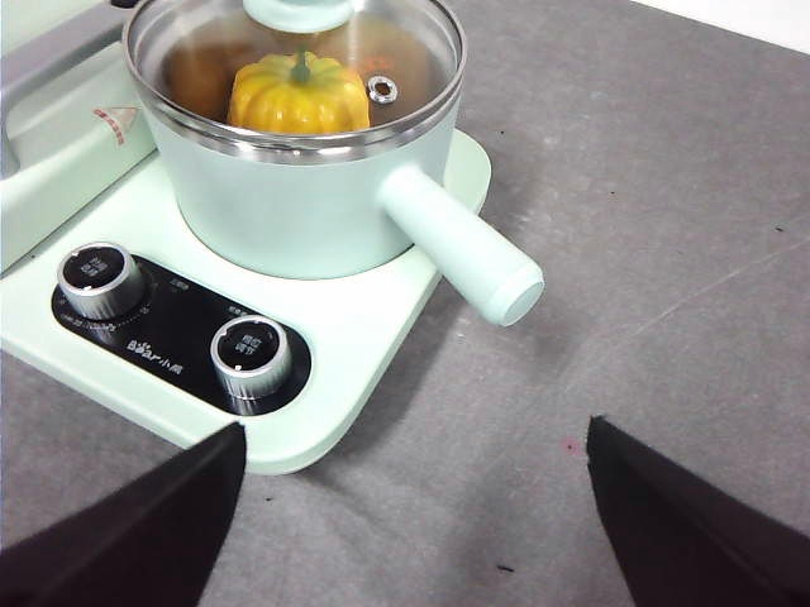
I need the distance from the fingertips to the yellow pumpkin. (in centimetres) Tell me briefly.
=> Close to 24 centimetres.
